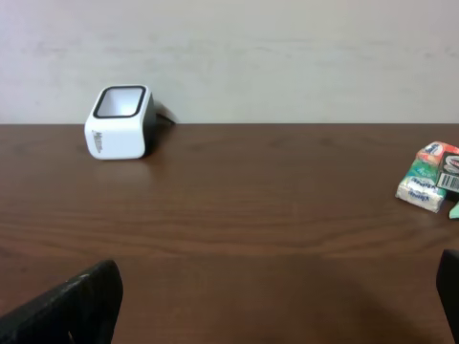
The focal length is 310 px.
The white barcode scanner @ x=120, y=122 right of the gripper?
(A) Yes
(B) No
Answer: B
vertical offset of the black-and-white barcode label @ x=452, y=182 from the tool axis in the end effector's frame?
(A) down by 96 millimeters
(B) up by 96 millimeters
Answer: A
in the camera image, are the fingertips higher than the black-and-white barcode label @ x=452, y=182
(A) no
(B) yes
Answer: A
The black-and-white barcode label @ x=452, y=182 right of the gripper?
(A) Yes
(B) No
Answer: A
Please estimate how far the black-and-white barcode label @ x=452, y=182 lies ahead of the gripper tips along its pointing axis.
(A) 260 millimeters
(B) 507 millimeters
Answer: A
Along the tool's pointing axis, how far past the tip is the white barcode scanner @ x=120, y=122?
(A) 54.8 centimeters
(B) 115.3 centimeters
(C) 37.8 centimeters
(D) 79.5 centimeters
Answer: C
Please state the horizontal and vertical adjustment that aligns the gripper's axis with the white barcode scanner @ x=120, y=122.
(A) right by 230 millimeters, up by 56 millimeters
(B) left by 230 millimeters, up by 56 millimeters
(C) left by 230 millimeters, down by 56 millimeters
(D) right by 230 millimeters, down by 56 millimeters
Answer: C
